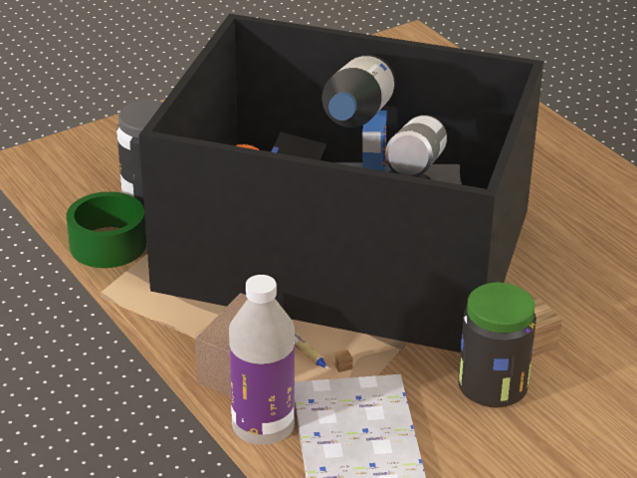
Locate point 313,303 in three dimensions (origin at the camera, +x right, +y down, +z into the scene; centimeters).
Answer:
(-0.6, 7.4, 172.8)

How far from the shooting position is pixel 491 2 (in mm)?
4142

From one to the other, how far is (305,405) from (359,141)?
1.456 feet

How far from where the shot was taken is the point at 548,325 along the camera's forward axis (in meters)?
1.69

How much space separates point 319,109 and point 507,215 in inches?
12.97

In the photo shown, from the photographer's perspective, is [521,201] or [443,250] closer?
[443,250]

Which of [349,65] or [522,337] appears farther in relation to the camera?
[349,65]

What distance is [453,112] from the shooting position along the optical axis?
1868 mm

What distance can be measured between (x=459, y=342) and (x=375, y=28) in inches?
95.10

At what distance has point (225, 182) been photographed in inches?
65.54

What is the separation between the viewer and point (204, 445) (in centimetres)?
272.7

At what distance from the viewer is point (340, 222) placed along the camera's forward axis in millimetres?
1649

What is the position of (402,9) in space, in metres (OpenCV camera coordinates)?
(0.230, -0.627, 4.104)

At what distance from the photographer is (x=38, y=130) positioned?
3.59 m

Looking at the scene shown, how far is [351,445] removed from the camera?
1571 millimetres

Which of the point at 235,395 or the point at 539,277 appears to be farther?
the point at 539,277

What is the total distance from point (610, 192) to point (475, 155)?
205 mm
